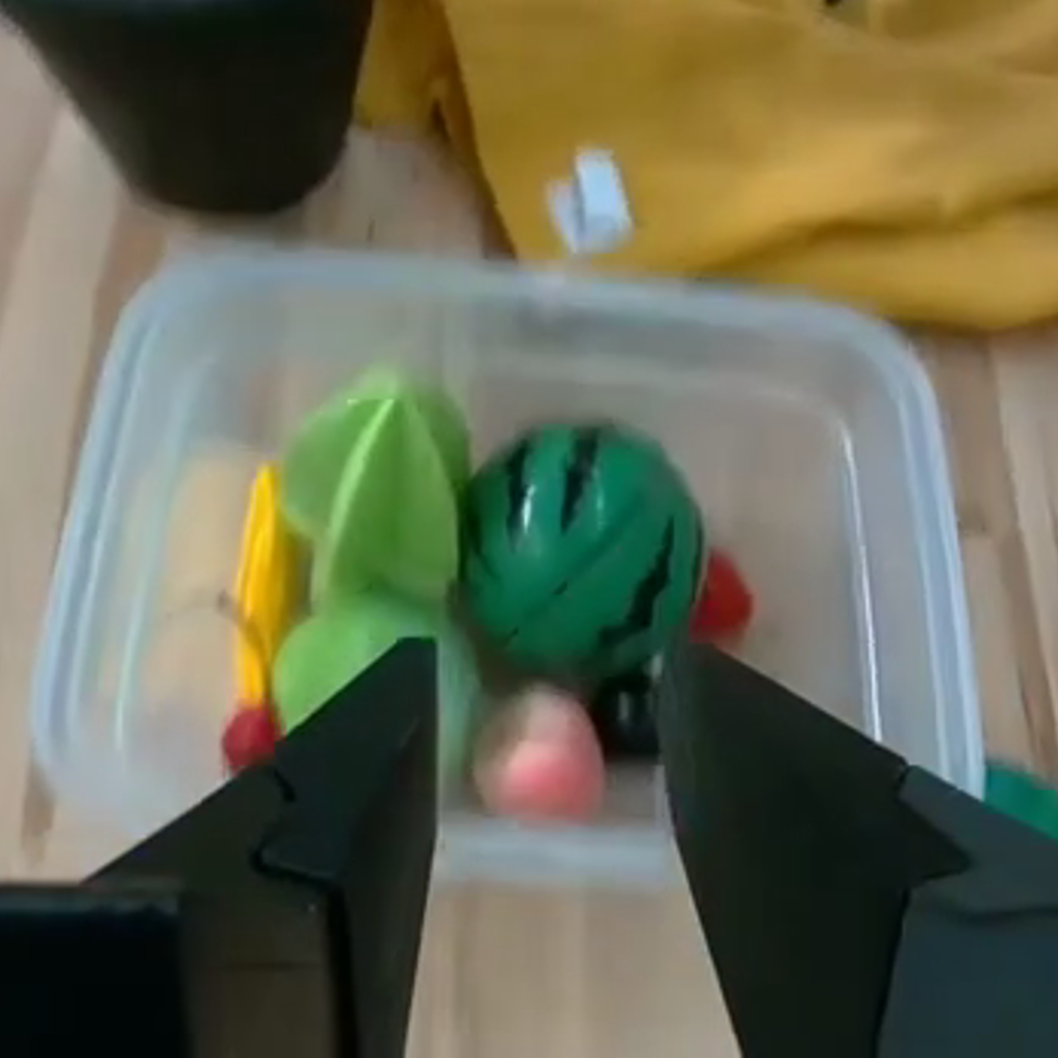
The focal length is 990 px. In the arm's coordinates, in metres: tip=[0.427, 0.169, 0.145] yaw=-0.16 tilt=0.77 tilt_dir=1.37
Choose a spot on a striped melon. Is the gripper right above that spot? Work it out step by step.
Striped melon: pixel (583, 547)
Going straight down, the gripper lands at: (503, 833)
Gap right in the image: about 0.016 m
Gap up in the image: about 0.056 m
Image right, in the arm's axes = (cos(yaw), sin(yaw)) = (cos(-0.16), sin(-0.16)) = (0.987, -0.159)
Image up, in the arm's axes = (-sin(yaw), cos(yaw)) = (0.159, 0.987)
Move = gap right * image right + gap up * image up = 0.016 * (0.987, -0.159) + 0.056 * (0.159, 0.987) = (0.025, 0.053) m
Goal = tip + move = (0.427, 0.169) + (0.025, 0.053) = (0.452, 0.222) m
Length of the move = sqrt(0.025^2 + 0.053^2) = 0.059 m
Lined up (within 0.02 m)? 0.059 >= 0.02, so no
